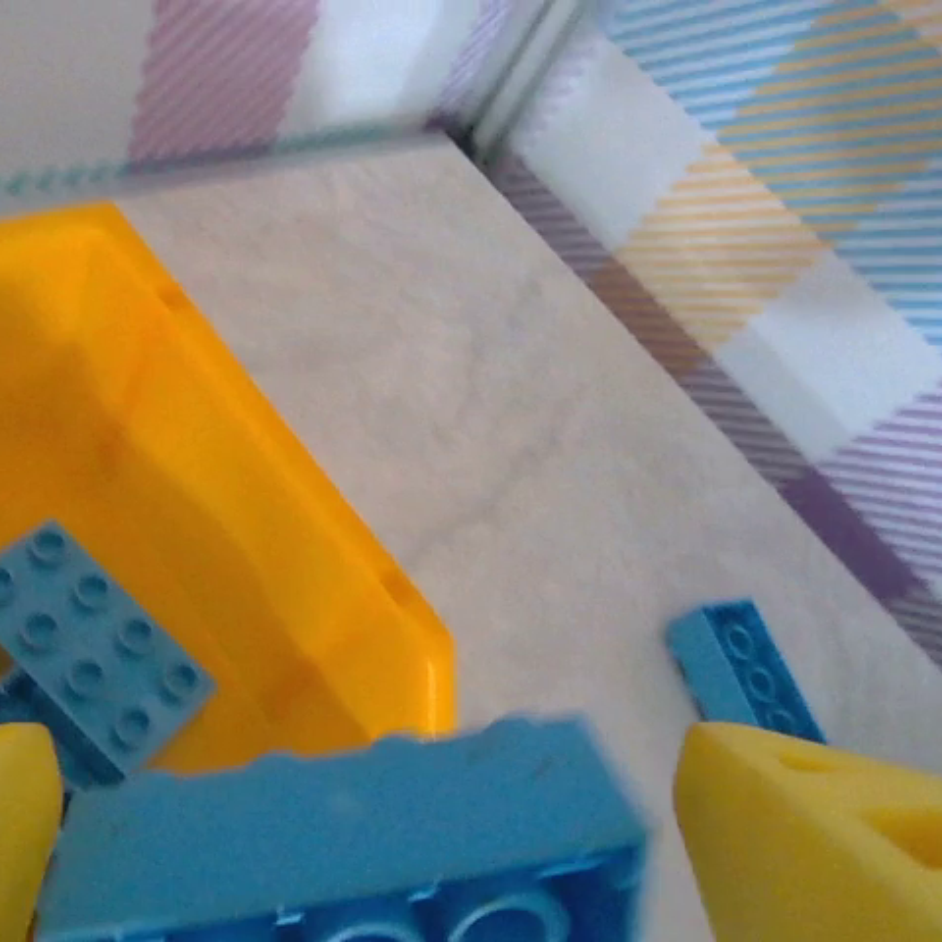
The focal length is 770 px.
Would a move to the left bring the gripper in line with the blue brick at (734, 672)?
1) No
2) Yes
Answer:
1)
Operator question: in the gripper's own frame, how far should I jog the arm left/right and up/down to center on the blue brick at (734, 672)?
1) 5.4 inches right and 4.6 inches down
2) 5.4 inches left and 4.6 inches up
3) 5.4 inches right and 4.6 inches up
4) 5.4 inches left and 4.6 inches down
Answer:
1)
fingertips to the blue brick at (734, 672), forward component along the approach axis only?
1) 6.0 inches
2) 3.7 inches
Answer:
1)
